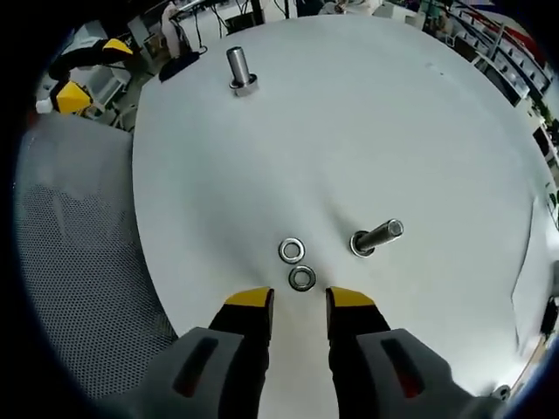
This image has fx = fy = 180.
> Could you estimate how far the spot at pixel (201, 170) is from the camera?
About 166 millimeters from the camera.
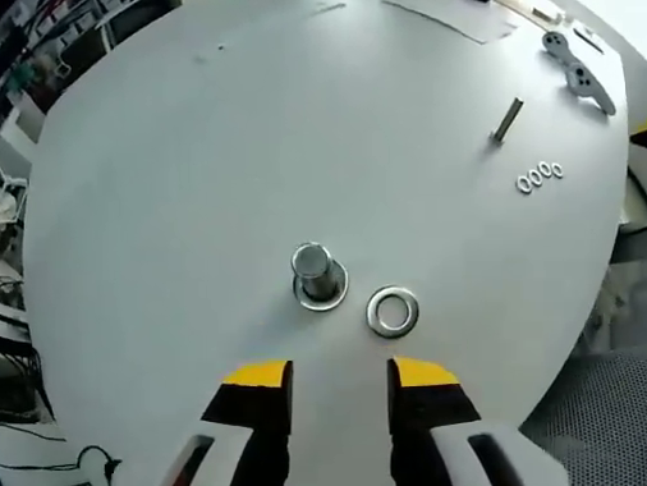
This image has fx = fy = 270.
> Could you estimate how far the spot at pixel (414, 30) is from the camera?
About 319 millimeters from the camera.
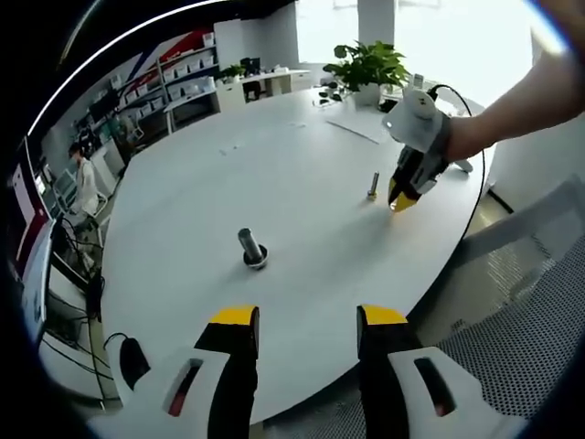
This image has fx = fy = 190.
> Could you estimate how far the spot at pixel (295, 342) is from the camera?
About 201 millimeters from the camera.
